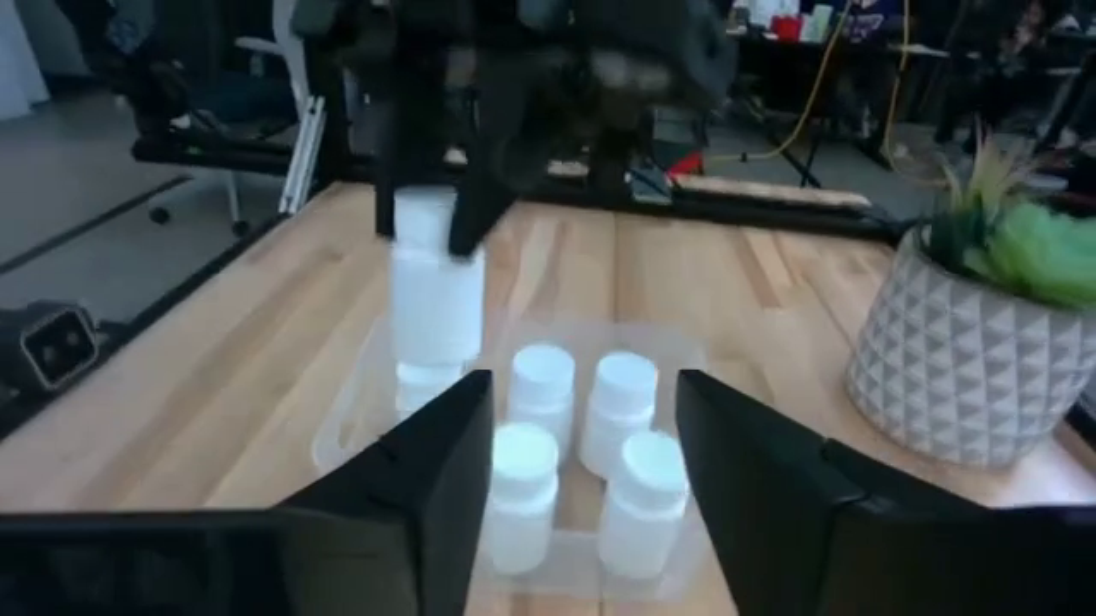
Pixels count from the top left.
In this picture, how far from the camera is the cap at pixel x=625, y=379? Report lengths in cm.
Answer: 31.4 cm.
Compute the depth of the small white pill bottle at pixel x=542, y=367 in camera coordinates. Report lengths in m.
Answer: 0.317 m.
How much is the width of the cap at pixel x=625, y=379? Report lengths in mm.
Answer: 33 mm.
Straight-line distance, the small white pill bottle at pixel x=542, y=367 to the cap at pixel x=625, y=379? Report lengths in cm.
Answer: 4.8 cm.
